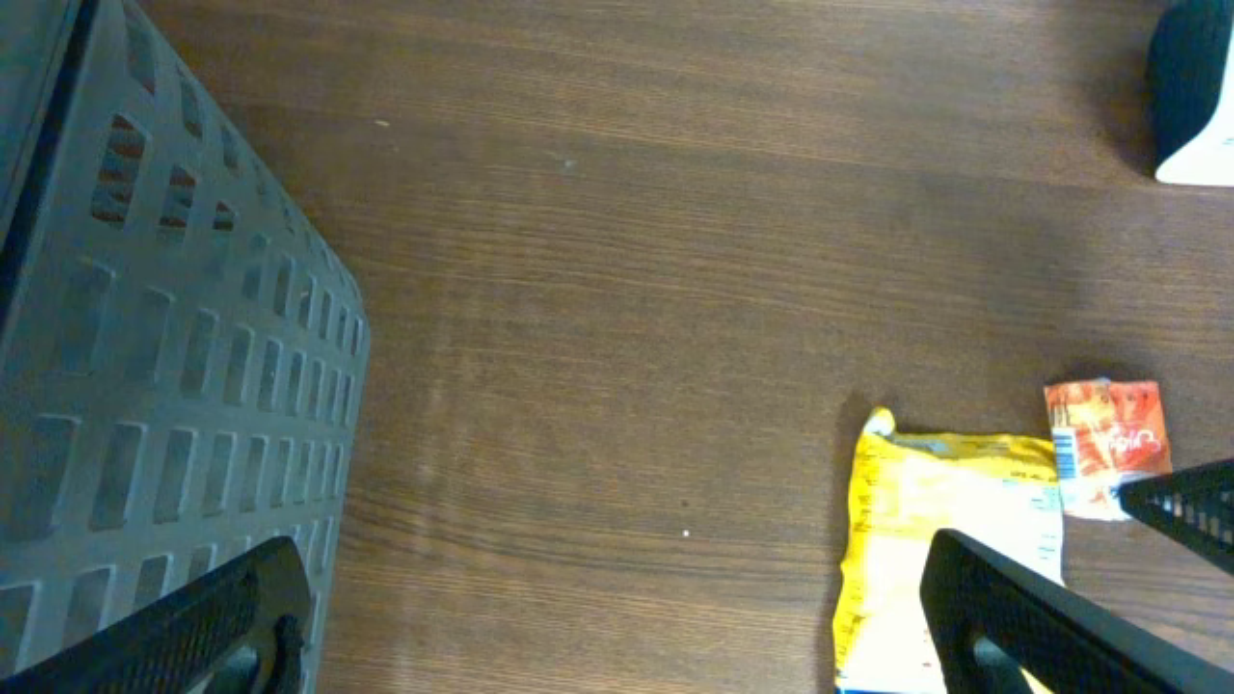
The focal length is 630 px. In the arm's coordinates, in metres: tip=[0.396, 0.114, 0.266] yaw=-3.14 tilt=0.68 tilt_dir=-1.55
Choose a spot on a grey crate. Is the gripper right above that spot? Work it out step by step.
Grey crate: at (186, 336)
Going straight down, the gripper lands at: (622, 513)
Error right in the picture ≈ -0.136 m
Error up in the picture ≈ 0.057 m
Picture right, in the arm's axes = (cos(yaw), sin(yaw)) = (cos(-3.14), sin(-3.14)) = (-1.000, -0.002)
Picture up, in the arm's axes = (-sin(yaw), cos(yaw)) = (0.002, -1.000)
Move = error right * picture right + error up * picture up = -0.136 * (-1.000, -0.002) + 0.057 * (0.002, -1.000) = (0.136, -0.057) m
Goal = tip + move = (0.396, 0.114) + (0.136, -0.057) = (0.532, 0.057) m
Distance to move = sqrt(0.136^2 + (-0.057)^2) = 0.147 m
Lined up (within 0.02 m)? 0.147 >= 0.02, so no
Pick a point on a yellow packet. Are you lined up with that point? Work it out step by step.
Yellow packet: at (936, 480)
Going straight down, the gripper lands at: (622, 513)
Error right in the picture ≈ 0.173 m
Error up in the picture ≈ 0.020 m
Picture right, in the arm's axes = (cos(yaw), sin(yaw)) = (cos(-3.14), sin(-3.14)) = (-1.000, -0.002)
Picture up, in the arm's axes = (-sin(yaw), cos(yaw)) = (0.002, -1.000)
Move = error right * picture right + error up * picture up = 0.173 * (-1.000, -0.002) + 0.020 * (0.002, -1.000) = (-0.173, -0.020) m
Goal = tip + move = (0.396, 0.114) + (-0.173, -0.020) = (0.223, 0.094) m
Distance to move = sqrt((-0.173)^2 + (-0.020)^2) = 0.174 m
Lined up (within 0.02 m)? 0.174 >= 0.02, so no
